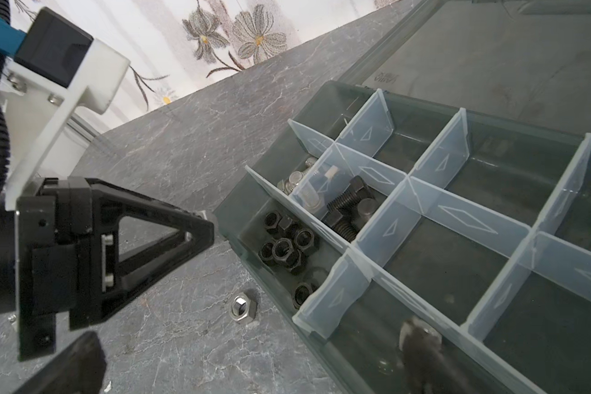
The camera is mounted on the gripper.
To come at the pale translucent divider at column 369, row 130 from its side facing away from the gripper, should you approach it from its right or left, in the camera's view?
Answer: right
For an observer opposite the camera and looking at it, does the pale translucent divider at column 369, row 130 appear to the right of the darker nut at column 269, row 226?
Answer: no
